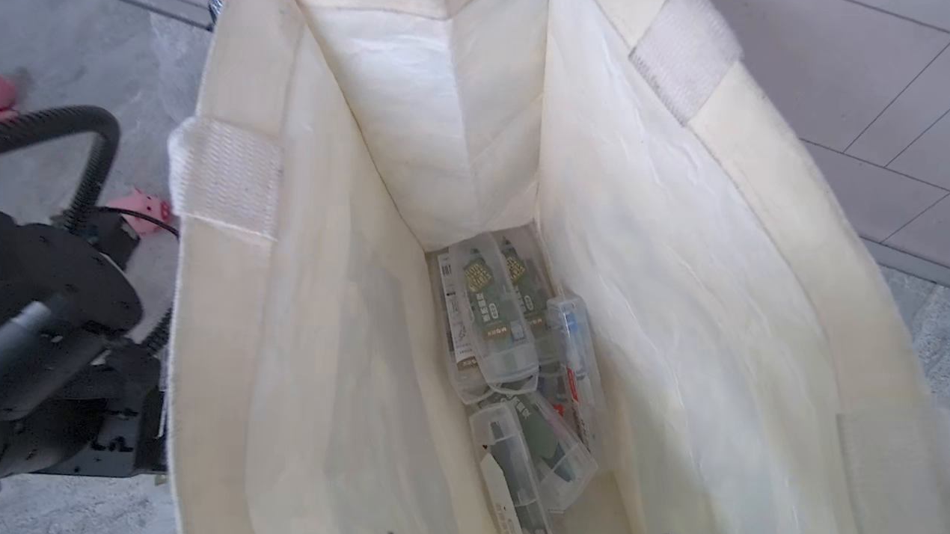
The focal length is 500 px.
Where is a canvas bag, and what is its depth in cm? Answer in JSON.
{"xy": [501, 81], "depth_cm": 27.7}
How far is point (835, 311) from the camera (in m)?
0.173
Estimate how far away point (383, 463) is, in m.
0.280
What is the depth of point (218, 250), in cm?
17.3
